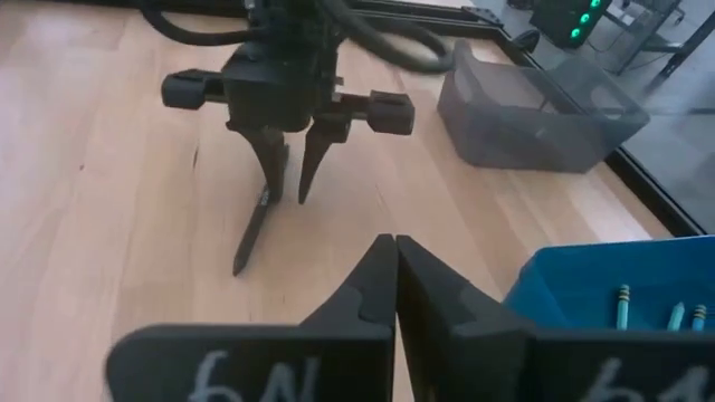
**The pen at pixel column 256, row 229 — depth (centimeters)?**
Maybe 28.4 centimeters.

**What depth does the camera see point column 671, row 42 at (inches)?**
Depth: 126.3 inches.

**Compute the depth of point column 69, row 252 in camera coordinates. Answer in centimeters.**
It's about 25.1 centimeters away.

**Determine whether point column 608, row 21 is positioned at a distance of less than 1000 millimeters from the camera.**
No

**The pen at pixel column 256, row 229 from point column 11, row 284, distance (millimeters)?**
Somewhere around 155 millimeters.

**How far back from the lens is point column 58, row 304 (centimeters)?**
Maybe 22.7 centimeters.

